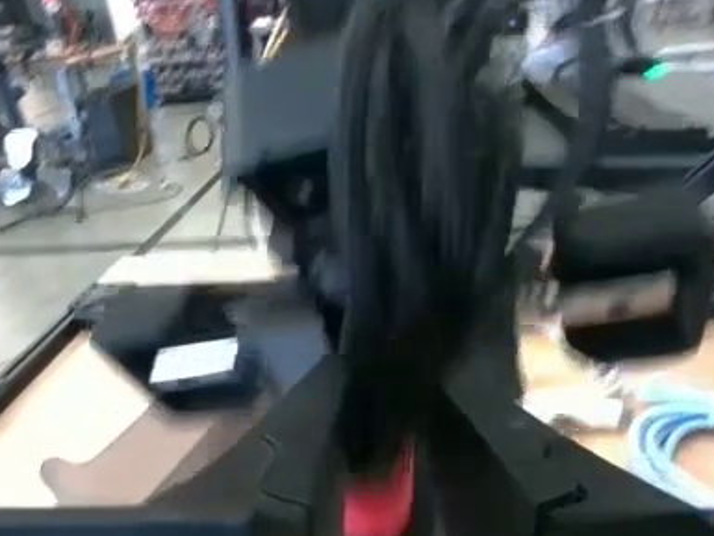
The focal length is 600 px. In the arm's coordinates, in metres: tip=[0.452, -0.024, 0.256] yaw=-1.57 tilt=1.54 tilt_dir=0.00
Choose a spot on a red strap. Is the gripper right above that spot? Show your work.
Red strap: pixel (377, 499)
Spot straight below the gripper: (387, 383)
Gap right in the picture ≈ -0.003 m
Gap up in the picture ≈ 0.000 m
Picture right, in the arm's axes = (cos(yaw), sin(yaw)) = (cos(-1.57), sin(-1.57)) = (0.001, -1.000)
Picture up, in the arm's axes = (-sin(yaw), cos(yaw)) = (1.000, 0.001)
Move = gap right * picture right + gap up * picture up = -0.003 * (0.001, -1.000) + 0.000 * (1.000, 0.001) = (0.000, 0.003) m
Target = tip + move = (0.452, -0.024) + (0.000, 0.003) = (0.452, -0.021) m
Distance to move = sqrt(0.000^2 + 0.003^2) = 0.003 m
Lined up (within 0.02 m)? 0.003 < 0.02, so yes
